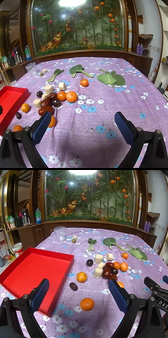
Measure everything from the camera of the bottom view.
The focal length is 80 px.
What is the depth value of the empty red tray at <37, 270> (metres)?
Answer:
0.257 m
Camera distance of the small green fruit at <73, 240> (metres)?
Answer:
0.475 m
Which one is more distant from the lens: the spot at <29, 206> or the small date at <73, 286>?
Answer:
The spot at <29, 206>
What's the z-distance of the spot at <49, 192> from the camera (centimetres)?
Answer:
104.8 cm
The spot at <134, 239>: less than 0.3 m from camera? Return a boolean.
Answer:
False
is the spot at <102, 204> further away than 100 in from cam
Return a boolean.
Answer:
False
